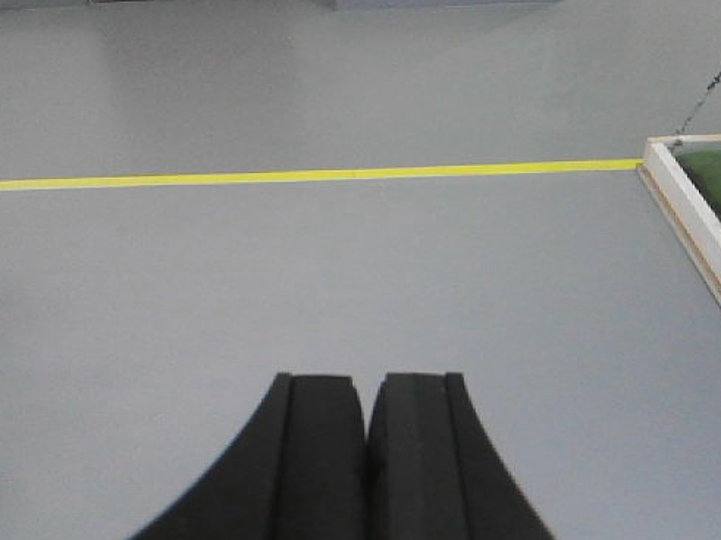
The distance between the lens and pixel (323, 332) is 145.1 centimetres.
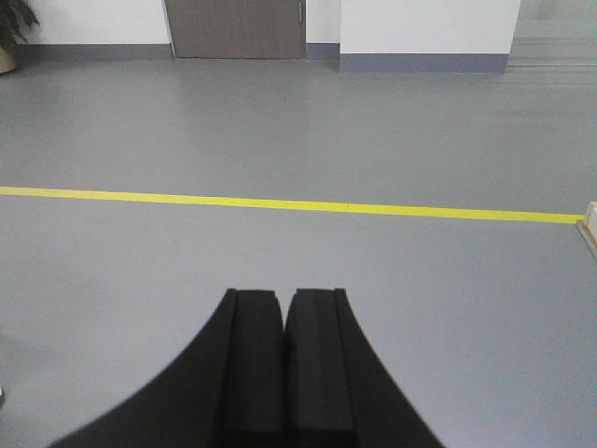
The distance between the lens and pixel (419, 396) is 103.9 centimetres.
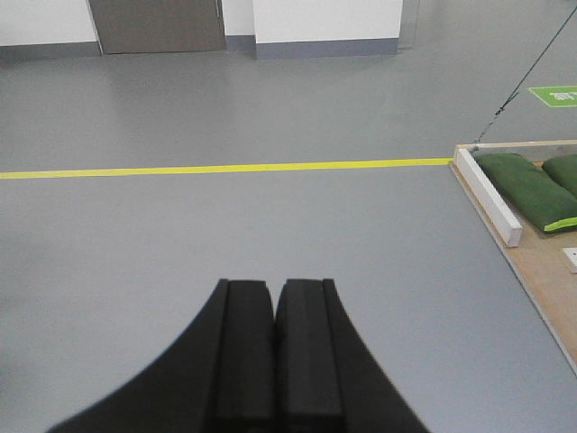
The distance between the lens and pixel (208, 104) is 247.4 centimetres.
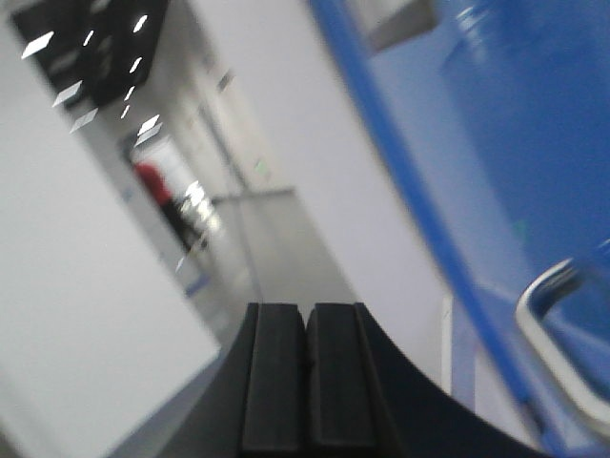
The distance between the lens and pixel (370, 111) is 71.0 centimetres.
